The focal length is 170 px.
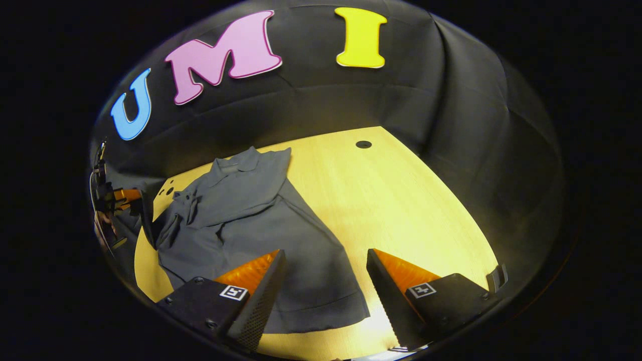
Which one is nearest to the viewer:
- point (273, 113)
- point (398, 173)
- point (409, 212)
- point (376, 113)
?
point (409, 212)

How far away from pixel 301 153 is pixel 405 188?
34.8 centimetres

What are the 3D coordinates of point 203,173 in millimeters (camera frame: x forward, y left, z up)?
(538, 494, 52)

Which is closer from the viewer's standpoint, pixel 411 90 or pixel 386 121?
pixel 411 90

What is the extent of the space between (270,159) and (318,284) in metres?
0.428

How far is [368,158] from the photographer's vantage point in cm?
45.8

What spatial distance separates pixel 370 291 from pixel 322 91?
579 mm

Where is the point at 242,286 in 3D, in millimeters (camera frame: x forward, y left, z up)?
(74, 51, -74)

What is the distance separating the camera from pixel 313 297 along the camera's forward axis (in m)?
0.195

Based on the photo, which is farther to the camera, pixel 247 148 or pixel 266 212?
pixel 247 148

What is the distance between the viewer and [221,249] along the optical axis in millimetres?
242

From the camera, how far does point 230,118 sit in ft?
1.401

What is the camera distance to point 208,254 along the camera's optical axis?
0.236m

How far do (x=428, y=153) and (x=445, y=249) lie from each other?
505 mm

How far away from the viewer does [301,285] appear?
0.695ft

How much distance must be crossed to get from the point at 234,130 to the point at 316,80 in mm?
336

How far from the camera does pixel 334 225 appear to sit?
0.997 ft

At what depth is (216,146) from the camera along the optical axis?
51.8 cm

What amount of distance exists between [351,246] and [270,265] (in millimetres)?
187

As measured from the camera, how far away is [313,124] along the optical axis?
1.822 ft

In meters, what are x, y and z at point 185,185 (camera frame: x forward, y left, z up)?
(0.498, 0.577, -0.005)

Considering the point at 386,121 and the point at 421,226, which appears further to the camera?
the point at 386,121

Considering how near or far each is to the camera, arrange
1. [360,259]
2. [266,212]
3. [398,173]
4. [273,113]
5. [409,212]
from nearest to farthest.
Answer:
[360,259]
[409,212]
[266,212]
[398,173]
[273,113]
